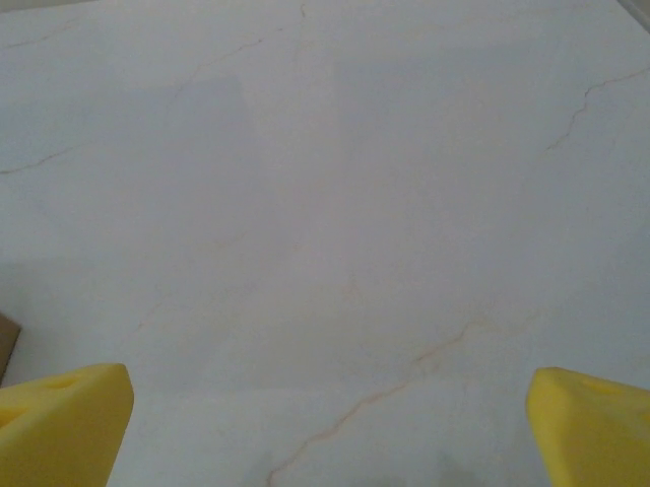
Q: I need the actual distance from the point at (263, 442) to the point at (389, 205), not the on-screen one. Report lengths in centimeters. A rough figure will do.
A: It comes to 13 cm.
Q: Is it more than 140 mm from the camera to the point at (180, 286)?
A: yes
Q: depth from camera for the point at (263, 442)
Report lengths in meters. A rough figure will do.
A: Its depth is about 0.15 m.
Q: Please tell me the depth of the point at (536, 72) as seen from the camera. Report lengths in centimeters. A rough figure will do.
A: I'd estimate 26 cm.
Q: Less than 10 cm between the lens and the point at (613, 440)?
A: yes
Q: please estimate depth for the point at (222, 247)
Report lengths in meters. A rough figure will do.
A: Its depth is about 0.21 m.
